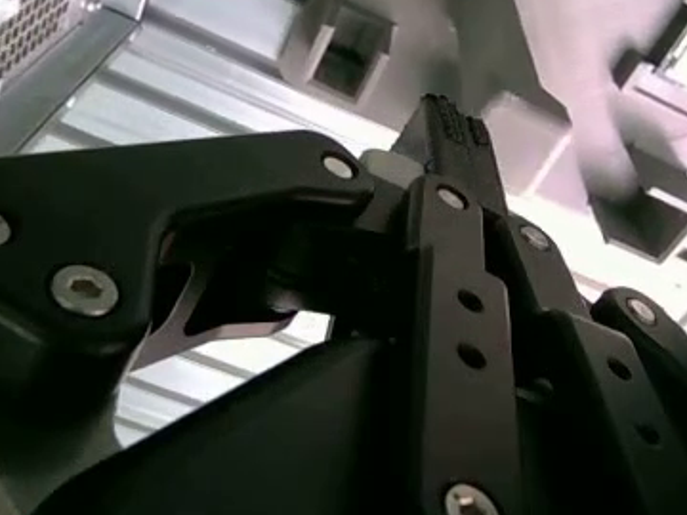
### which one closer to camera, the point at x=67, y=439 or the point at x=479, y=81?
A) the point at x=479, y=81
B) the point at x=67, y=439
B

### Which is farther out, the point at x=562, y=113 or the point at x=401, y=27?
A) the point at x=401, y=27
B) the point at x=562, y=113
A

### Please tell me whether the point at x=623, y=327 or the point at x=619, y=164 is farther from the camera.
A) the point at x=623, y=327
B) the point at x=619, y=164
B

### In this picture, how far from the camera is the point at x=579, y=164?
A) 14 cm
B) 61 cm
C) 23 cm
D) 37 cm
D

